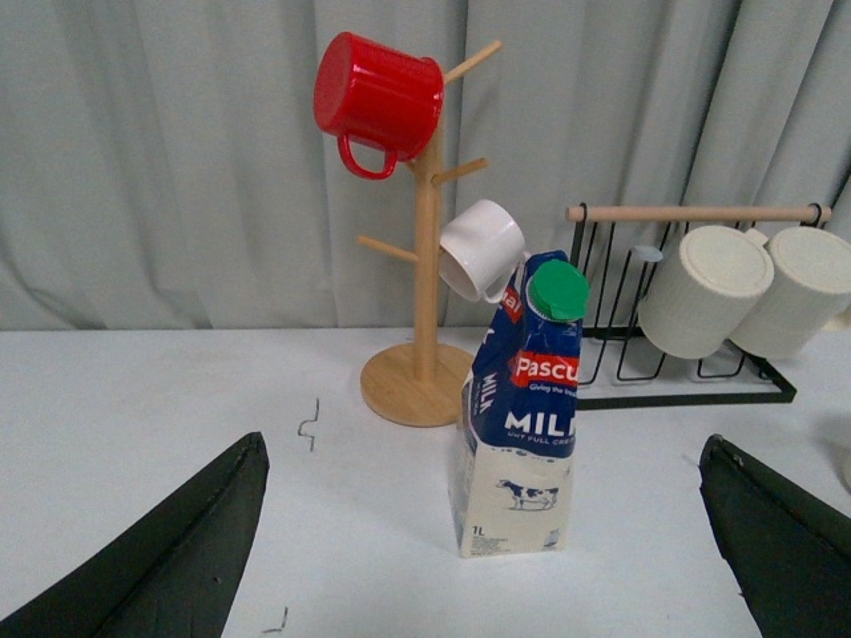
**Question:** How far must the jaws travel forward to reach the level of the milk carton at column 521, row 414? Roughly is fine.
**Answer:** 149 millimeters

**Question:** To grab the milk carton, do I steer left or right?
**Answer:** right

**Question:** Give the distance from the end effector fingertips to the small white mug. Roughly is fine.
**Answer:** 365 millimeters

**Question:** How far to the side of the end effector does the wooden mug tree lie? Roughly is fine.
**Answer:** 10 millimeters left

**Question:** i need the depth for the wooden mug tree
Roughly is fine.
**Answer:** 454 millimeters

